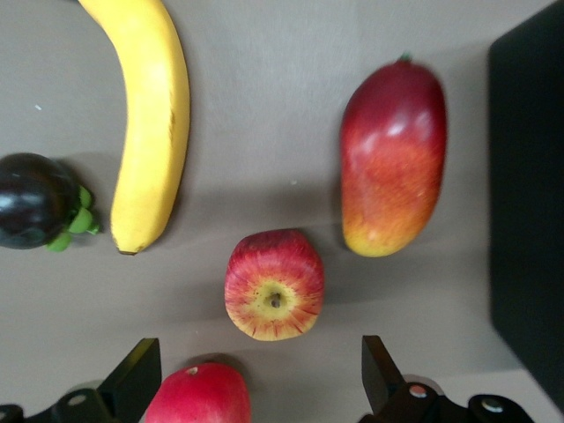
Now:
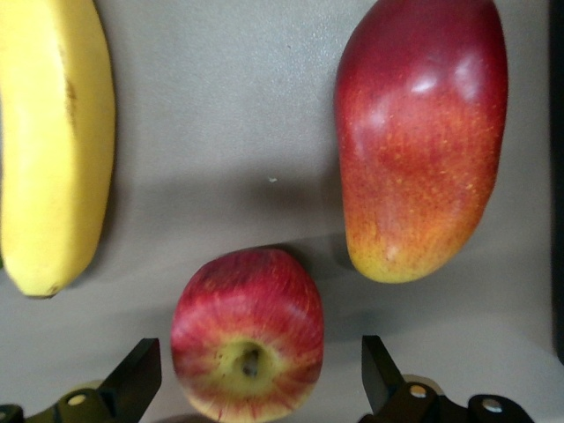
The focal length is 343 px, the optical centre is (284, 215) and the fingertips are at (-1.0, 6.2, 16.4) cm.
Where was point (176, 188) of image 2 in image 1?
[225, 184]
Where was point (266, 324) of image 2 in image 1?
[289, 273]
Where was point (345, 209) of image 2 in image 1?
[343, 204]
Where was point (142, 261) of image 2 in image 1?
[196, 235]
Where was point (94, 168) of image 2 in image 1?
[177, 168]
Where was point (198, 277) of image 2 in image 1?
[243, 243]
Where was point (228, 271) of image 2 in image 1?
[263, 241]
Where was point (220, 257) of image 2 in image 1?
[255, 234]
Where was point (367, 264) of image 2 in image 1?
[355, 242]
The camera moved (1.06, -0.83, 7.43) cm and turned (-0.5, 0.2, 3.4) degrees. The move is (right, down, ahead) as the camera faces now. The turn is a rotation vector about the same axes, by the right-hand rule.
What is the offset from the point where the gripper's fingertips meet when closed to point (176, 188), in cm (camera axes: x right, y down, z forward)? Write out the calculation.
In image 1: (225, 184)
Lens distortion: small
Corrected for the turn = (225, 184) rotated by (0.5, -0.2, -3.4) degrees = (222, 185)
Parallax in x = 222 − 176 = 46 px
Pixels from centre = 222 − 284 = -62 px
Depth = (focal length × move right − pixels from centre × move ahead) / parallax = (343 × 1.06 − (-62) × 7.43) / 46 = (363.58 − (-460.66)) / 46 = 824.24 / 46 = 17.9 cm
Right of the camera = (x − centre x) × depth / focal length = (176 − 284) × 17.9 / 343 = -5.6 cm
Down from the camera = (y − centre y) × depth / focal length = (188 − 215) × 17.9 / 343 = -1.4 cm
From the fingertips = (right, down, depth) − fingertips = (-5.6, -1.4, 17.9) − (-1.0, 6.2, 16.4) = (-4.6, -7.6, 1.5) cm
Between the fingers? no
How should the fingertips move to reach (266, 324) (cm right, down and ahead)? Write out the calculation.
In image 1: (289, 273)
Lens distortion: small
Corrected for the turn = (289, 273) rotated by (0.5, -0.2, -3.4) degrees = (291, 270)
Parallax in y = 270 − 324 = -54 px
Pixels from centre = 270 − 215 = 55 px
Depth = (focal length × move down − pixels from centre × move ahead) / parallax = (343 × (-0.83) − 55 × 7.43) / (-54) = (-284.69 − 408.65) / (-54) = -693.34 / (-54) = 12.8 cm
Right of the camera = (x − centre x) × depth / focal length = (266 − 284) × 12.8 / 343 = -0.7 cm
Down from the camera = (y − centre y) × depth / focal length = (324 − 215) × 12.8 / 343 = 4.1 cm
From the fingertips = (right, down, depth) − fingertips = (-0.7, 4.1, 12.8) − (-1.0, 6.2, 16.4) = (0.3, -2.1, -3.6) cm
Between the fingers? no
